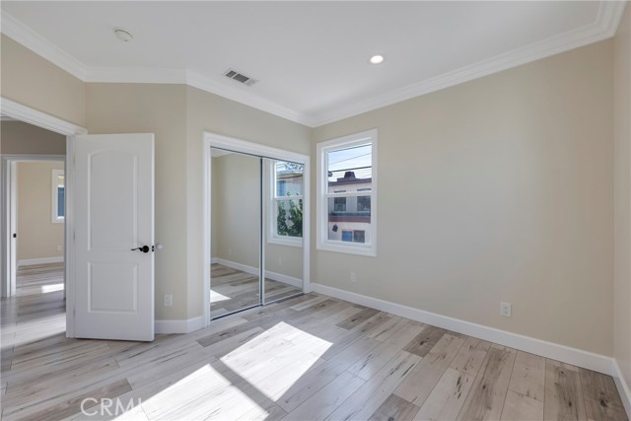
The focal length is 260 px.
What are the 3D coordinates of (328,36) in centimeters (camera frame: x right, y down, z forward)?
(11, -148, 222)

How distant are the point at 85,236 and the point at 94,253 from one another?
0.20m

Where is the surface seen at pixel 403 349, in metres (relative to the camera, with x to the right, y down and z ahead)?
(0.84, 1.32, 2.47)

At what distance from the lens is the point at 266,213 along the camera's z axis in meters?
3.87

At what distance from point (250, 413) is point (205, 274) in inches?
63.6

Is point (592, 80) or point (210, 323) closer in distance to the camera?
point (592, 80)

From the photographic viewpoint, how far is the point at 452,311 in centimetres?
283

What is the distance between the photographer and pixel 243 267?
373 cm

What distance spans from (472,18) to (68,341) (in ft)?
15.2

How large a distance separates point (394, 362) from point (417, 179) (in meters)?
1.94

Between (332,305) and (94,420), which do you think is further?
(332,305)

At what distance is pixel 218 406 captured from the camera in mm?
1745

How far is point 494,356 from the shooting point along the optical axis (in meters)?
2.33

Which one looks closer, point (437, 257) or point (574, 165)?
point (574, 165)

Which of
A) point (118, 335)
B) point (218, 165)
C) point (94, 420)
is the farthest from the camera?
point (218, 165)

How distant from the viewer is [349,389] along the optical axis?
1915 millimetres

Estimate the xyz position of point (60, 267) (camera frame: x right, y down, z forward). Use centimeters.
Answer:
(-561, 126, 573)

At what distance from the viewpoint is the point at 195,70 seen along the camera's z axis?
275 cm

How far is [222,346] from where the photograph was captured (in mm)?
2523

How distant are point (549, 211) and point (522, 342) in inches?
48.4

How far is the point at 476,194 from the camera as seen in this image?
2668mm

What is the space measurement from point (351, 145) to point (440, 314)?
8.05 ft

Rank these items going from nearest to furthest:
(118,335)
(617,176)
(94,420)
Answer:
(94,420)
(617,176)
(118,335)
